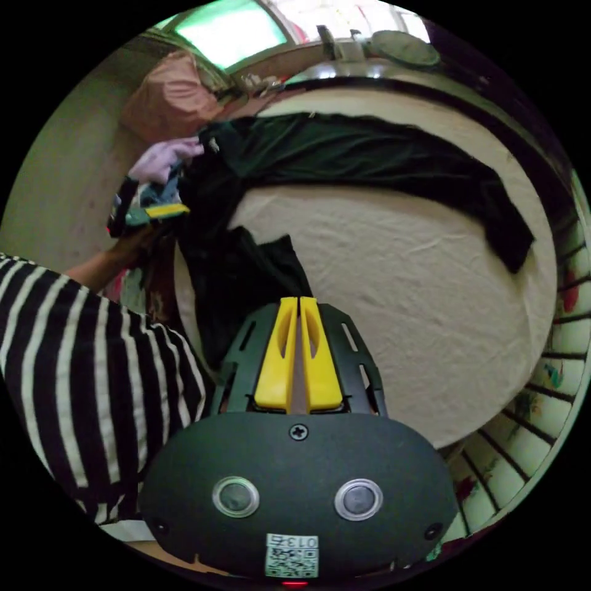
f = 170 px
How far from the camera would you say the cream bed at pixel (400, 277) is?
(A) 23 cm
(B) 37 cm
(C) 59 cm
(A)
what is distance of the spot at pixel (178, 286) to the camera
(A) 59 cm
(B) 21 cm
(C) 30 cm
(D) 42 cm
(D)
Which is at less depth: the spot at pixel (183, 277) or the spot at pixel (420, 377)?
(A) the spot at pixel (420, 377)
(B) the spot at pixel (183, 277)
(A)
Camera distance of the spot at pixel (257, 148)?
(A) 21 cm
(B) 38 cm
(B)
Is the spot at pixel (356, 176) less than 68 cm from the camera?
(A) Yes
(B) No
(A)
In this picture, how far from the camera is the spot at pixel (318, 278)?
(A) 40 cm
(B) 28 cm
(B)
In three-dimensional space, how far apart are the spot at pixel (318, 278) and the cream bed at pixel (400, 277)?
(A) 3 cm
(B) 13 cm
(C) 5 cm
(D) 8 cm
(B)
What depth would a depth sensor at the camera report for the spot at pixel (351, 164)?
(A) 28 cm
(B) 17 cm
(A)
